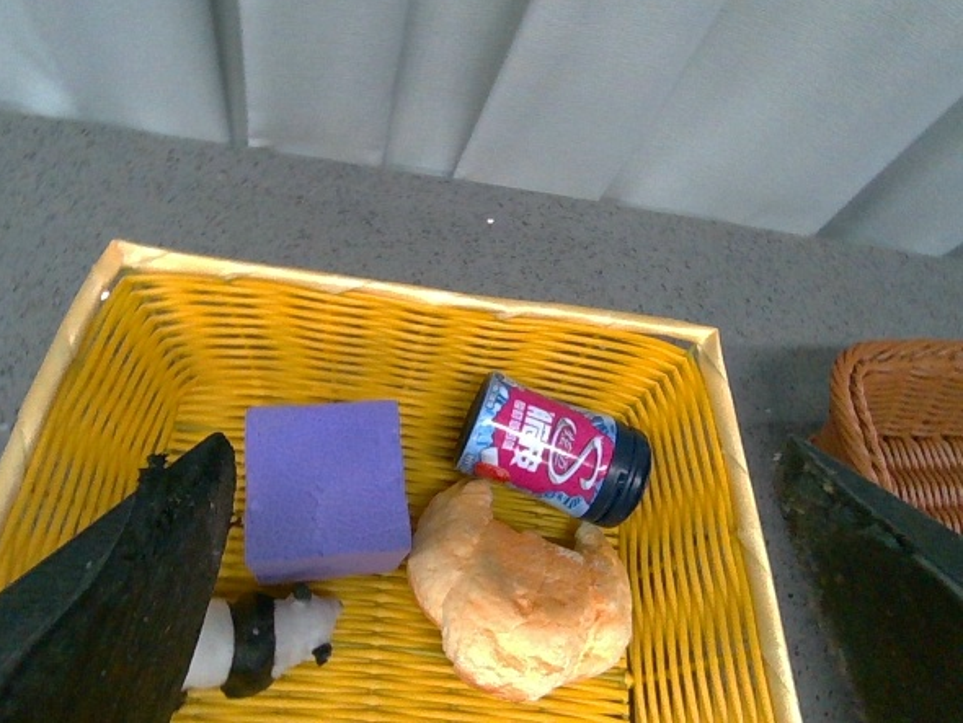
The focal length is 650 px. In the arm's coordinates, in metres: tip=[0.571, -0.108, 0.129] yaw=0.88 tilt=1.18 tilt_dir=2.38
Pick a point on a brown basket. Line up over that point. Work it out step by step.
Brown basket: at (895, 389)
Spot straight below the gripper: (358, 687)
Offset right in the picture ≈ 0.273 m
Offset up in the picture ≈ 0.147 m
Picture right, in the arm's axes = (cos(yaw), sin(yaw)) = (cos(0.88), sin(0.88)) = (0.637, 0.771)
Picture up, in the arm's axes = (-sin(yaw), cos(yaw)) = (-0.771, 0.637)
Move = offset right × picture right + offset up × picture up = 0.273 × (0.637, 0.771) + 0.147 × (-0.771, 0.637) = (0.061, 0.304) m
Goal = tip + move = (0.571, -0.108) + (0.061, 0.304) = (0.632, 0.196) m
Length of the move = √(0.061² + 0.304²) = 0.310 m
Lined up before moving (within 0.02 m)? 0.310 ≥ 0.02, so no
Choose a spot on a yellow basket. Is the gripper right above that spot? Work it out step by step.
Yellow basket: at (173, 340)
Spot straight below the gripper: (358, 687)
Offset right in the picture ≈ -0.100 m
Offset up in the picture ≈ 0.130 m
Picture right, in the arm's axes = (cos(yaw), sin(yaw)) = (cos(0.88), sin(0.88)) = (0.637, 0.771)
Picture up, in the arm's axes = (-sin(yaw), cos(yaw)) = (-0.771, 0.637)
Move = offset right × picture right + offset up × picture up = -0.100 × (0.637, 0.771) + 0.130 × (-0.771, 0.637) = (-0.164, 0.006) m
Goal = tip + move = (0.571, -0.108) + (-0.164, 0.006) = (0.407, -0.102) m
Length of the move = √((-0.164)² + 0.006²) = 0.164 m
Lined up (within 0.02 m)? 0.164 ≥ 0.02, so no
